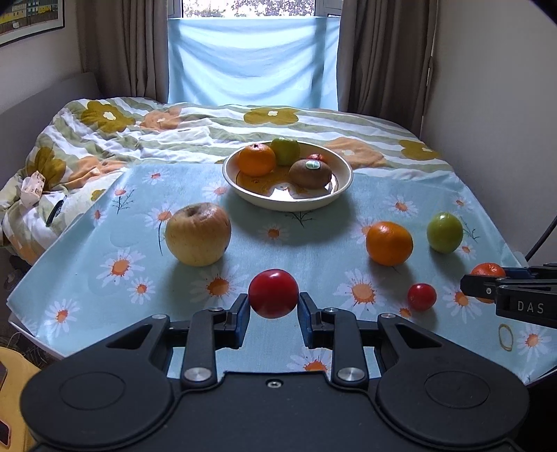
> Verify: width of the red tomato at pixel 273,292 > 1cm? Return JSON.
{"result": true}
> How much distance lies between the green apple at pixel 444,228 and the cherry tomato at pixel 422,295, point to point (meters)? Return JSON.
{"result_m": 0.110}
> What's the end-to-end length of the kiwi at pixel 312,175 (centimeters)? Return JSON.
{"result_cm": 6.3}
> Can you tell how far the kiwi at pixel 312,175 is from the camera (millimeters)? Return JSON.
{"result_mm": 371}
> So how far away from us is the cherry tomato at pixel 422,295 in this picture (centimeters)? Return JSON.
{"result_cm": 23.5}
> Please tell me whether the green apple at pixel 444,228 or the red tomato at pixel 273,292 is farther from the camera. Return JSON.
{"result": "green apple"}
